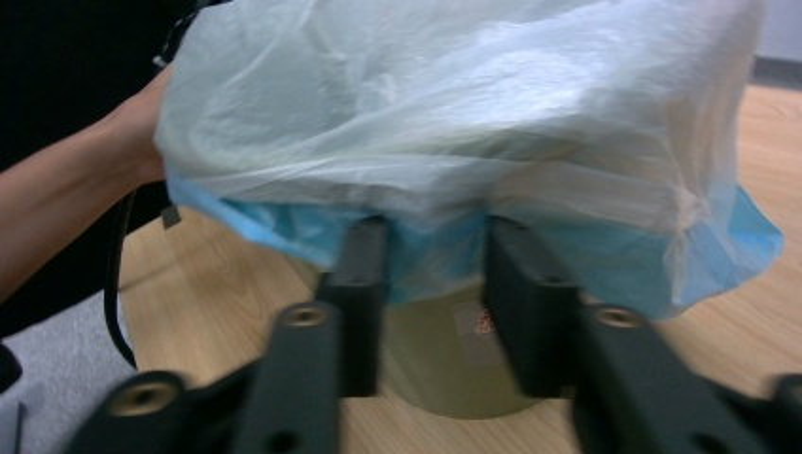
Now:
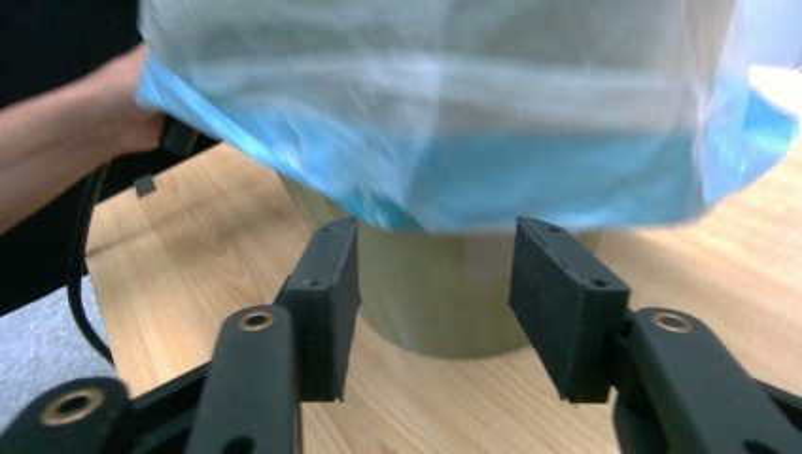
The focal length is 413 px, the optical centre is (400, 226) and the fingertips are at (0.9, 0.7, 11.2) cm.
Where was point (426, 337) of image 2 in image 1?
[433, 395]
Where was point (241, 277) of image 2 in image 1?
[260, 319]
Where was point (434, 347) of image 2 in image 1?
[440, 405]
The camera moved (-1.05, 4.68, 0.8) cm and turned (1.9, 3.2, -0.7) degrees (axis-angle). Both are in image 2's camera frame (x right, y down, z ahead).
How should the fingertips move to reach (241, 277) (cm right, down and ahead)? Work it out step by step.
Match in image 1: (260, 319)
Lens distortion: small
Without the rotation = (260, 319) rotated by (-1.9, -3.2, 0.7) degrees = (231, 334)
Shift in y = 334 - 277 = 57 px
Pixels from centre = 334 - 226 = 108 px
Depth = (focal length · move down - pixels from centre · move ahead) / shift = (413 · 4.68 - 108 · 0.8) / 57 = (1932.84 - 86.4) / 57 = 1846.44 / 57 = 32.4 cm
Right of the camera = (x - centre x) · depth / focal length = (241 - 400) · 32.4 / 413 = -12.5 cm
Down from the camera = (y - centre y) · depth / focal length = (277 - 226) · 32.4 / 413 = 4.0 cm
Offset = (right, down, depth) - fingertips = (-12.5, 4.0, 32.4) - (0.9, 0.7, 11.2) = (-13.4, 3.3, 21.2) cm
Between the fingers? no
